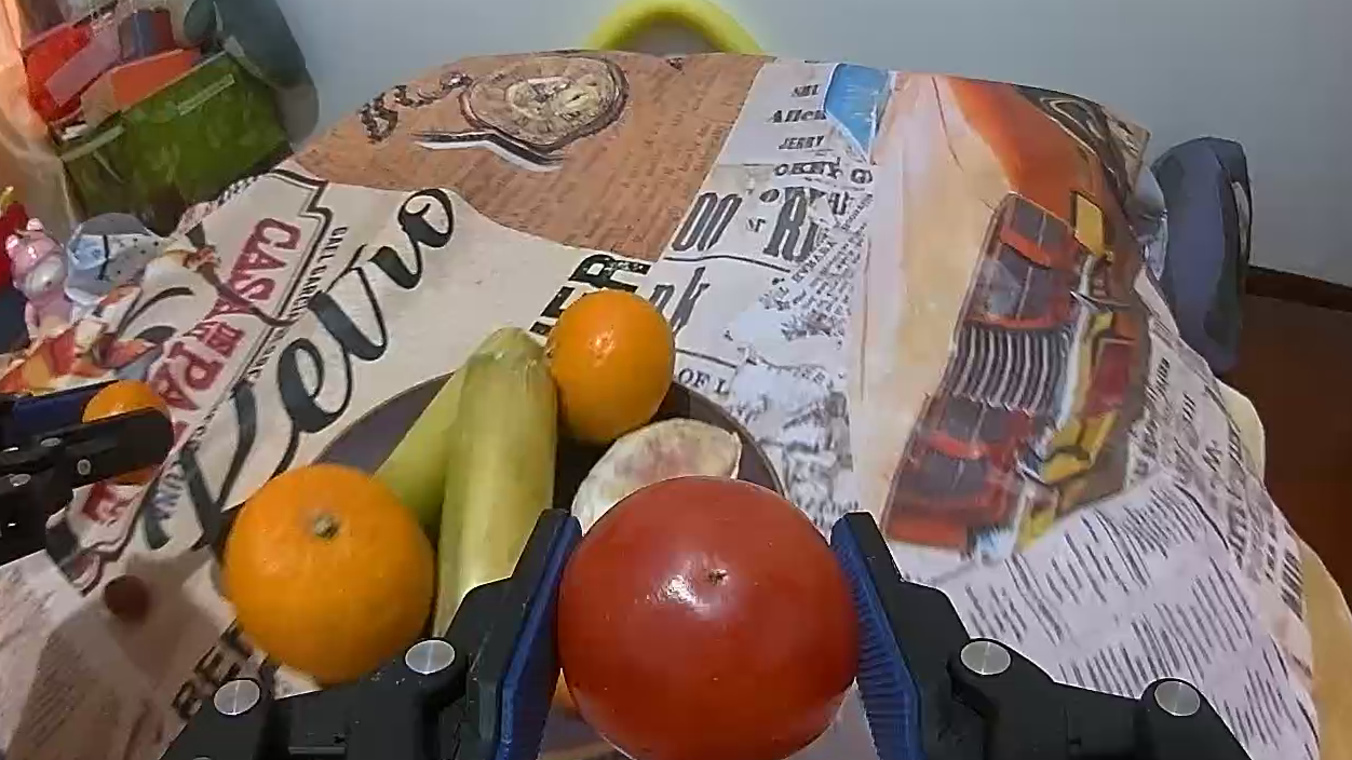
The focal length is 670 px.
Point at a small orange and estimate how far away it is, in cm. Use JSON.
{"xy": [609, 342], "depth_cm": 25.3}
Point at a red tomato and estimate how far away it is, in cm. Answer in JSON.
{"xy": [705, 606], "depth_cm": 8.6}
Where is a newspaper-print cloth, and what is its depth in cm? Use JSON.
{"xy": [903, 280], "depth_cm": 33.4}
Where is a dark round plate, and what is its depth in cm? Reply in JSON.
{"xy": [363, 445], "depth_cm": 25.9}
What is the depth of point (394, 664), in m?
0.072
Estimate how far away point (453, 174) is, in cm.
41.2
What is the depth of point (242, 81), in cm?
117.8
